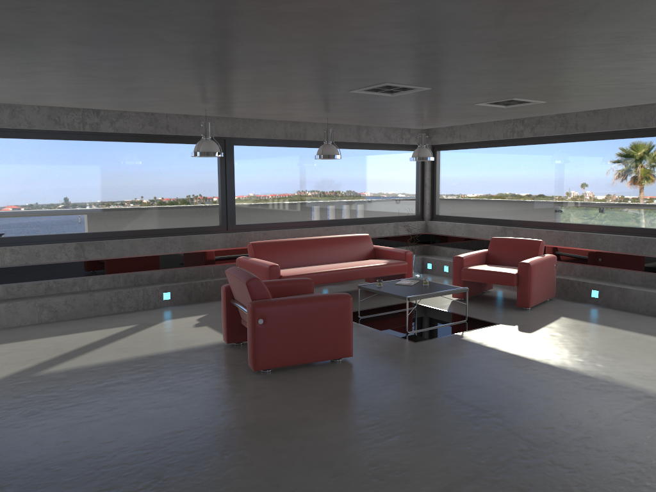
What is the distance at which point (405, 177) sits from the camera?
11.1m

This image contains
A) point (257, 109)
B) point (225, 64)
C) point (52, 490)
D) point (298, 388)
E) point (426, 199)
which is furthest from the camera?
point (426, 199)

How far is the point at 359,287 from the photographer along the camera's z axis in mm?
7332

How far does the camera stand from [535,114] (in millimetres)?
7624

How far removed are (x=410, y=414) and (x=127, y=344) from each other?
3.42 metres

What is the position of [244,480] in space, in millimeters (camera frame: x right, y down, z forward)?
(-499, 1398, 3392)

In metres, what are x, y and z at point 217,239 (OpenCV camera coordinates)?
(-1.72, -0.10, 8.83)

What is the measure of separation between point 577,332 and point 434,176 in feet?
17.3

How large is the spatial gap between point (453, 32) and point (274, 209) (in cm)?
640

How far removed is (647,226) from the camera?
7.96m

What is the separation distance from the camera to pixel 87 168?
7823 millimetres

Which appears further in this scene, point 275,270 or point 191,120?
point 191,120

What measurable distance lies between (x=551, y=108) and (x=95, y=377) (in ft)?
19.6

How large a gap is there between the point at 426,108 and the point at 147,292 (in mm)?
4532

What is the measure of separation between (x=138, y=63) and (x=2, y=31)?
103 centimetres

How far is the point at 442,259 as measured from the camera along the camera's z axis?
10574mm

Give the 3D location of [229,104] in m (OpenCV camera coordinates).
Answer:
(-1.12, -1.60, 6.45)

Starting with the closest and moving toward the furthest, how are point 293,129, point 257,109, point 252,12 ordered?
1. point 252,12
2. point 257,109
3. point 293,129

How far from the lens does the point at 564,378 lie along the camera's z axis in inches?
200

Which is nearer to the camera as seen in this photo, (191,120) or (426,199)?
(191,120)

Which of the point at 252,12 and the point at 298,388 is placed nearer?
the point at 252,12

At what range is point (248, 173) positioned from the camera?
9.19 m

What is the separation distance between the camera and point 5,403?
4.59m
